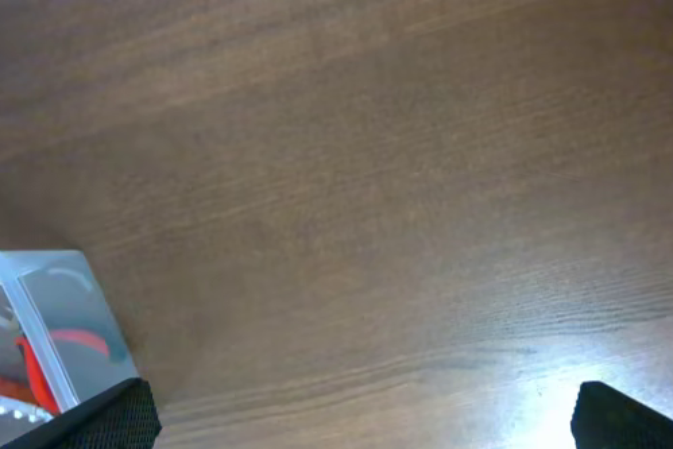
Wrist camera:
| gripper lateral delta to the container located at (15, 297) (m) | 0.215 left |
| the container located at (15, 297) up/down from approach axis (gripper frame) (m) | 0.072 down |
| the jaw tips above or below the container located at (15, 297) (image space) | below |
